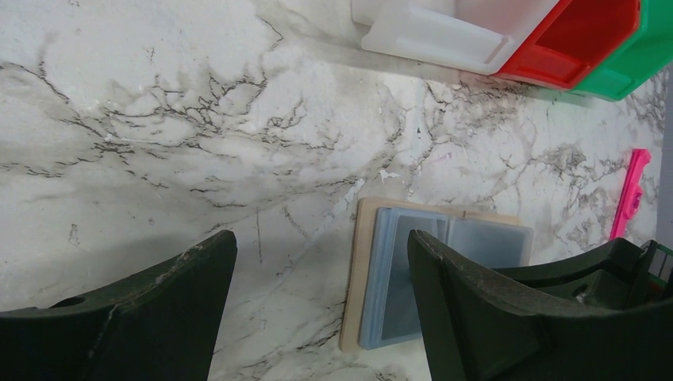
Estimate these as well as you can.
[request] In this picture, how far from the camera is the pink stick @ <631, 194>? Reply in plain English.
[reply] It's 48.1 centimetres away.
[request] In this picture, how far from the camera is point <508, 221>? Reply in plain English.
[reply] It's 32.8 centimetres away.
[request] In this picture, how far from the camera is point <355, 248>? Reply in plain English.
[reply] It's 22.8 centimetres away.
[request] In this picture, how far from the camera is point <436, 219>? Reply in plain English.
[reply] It's 25.4 centimetres away.
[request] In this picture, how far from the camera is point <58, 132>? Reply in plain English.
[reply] It's 14.0 centimetres away.
